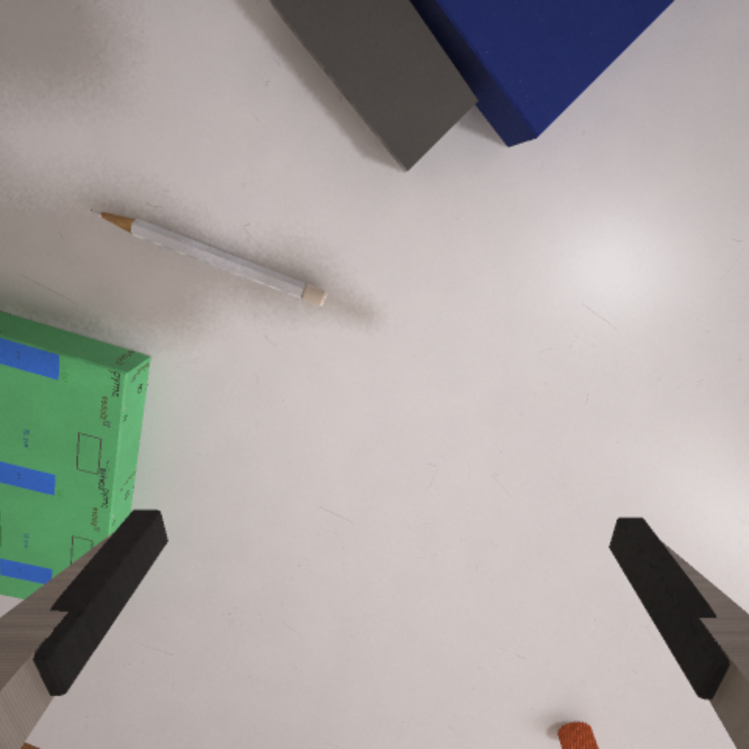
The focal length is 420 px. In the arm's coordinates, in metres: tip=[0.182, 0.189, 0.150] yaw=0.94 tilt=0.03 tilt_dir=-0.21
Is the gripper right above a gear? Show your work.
Gear: at (576, 737)
Going straight down, the gripper lands at: (393, 351)
Gap right in the image ≈ 0.150 m
Gap up in the image ≈ -0.315 m
Image right, in the arm's axes = (cos(yaw), sin(yaw)) = (cos(0.94), sin(0.94)) = (0.590, 0.808)
Image up, in the arm's axes = (-sin(yaw), cos(yaw)) = (-0.808, 0.590)
Move = gap right × image right + gap up × image up = 0.150 × (0.590, 0.808) + (-0.315) × (-0.808, 0.590) = (0.343, -0.065) m
Target = tip + move = (0.182, 0.189) + (0.343, -0.065) = (0.525, 0.124) m
Distance to move = √(0.343² + (-0.065)²) = 0.349 m
Lined up (within 0.02 m)? 0.349 ≥ 0.02, so no
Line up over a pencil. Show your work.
Pencil: at (216, 258)
Going straight down, the gripper lands at: (393, 351)
Gap right in the image ≈ -0.074 m
Gap up in the image ≈ 0.042 m
Image right, in the arm's axes = (cos(yaw), sin(yaw)) = (cos(0.94), sin(0.94)) = (0.590, 0.808)
Image up, in the arm's axes = (-sin(yaw), cos(yaw)) = (-0.808, 0.590)
Move = gap right × image right + gap up × image up = -0.074 × (0.590, 0.808) + 0.042 × (-0.808, 0.590) = (-0.078, -0.035) m
Target = tip + move = (0.182, 0.189) + (-0.078, -0.035) = (0.104, 0.154) m
Distance to move = √((-0.078)² + (-0.035)²) = 0.085 m
Lined up already (within 0.02 m)? 0.085 ≥ 0.02, so no
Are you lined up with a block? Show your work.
Block: at (384, 69)
Going straight down, the gripper lands at: (393, 351)
Gap right in the image ≈ -0.004 m
Gap up in the image ≈ 0.104 m
Image right, in the arm's axes = (cos(yaw), sin(yaw)) = (cos(0.94), sin(0.94)) = (0.590, 0.808)
Image up, in the arm's axes = (-sin(yaw), cos(yaw)) = (-0.808, 0.590)
Move = gap right × image right + gap up × image up = -0.004 × (0.590, 0.808) + 0.104 × (-0.808, 0.590) = (-0.086, 0.058) m
Target = tip + move = (0.182, 0.189) + (-0.086, 0.058) = (0.096, 0.247) m
Distance to move = √((-0.086)² + 0.058²) = 0.104 m
Lined up (within 0.02 m)? 0.104 ≥ 0.02, so no
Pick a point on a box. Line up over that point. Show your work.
Box: at (13, 443)
Going straight down, the gripper lands at: (393, 351)
Gap right in the image ≈ -0.173 m
Gap up in the image ≈ -0.042 m
Image right, in the arm's axes = (cos(yaw), sin(yaw)) = (cos(0.94), sin(0.94)) = (0.590, 0.808)
Image up, in the arm's axes = (-sin(yaw), cos(yaw)) = (-0.808, 0.590)
Move = gap right × image right + gap up × image up = -0.173 × (0.590, 0.808) + (-0.042) × (-0.808, 0.590) = (-0.068, -0.165) m
Target = tip + move = (0.182, 0.189) + (-0.068, -0.165) = (0.114, 0.024) m
Distance to move = √((-0.068)² + (-0.165)²) = 0.178 m
Lined up already (within 0.02 m)? 0.178 ≥ 0.02, so no
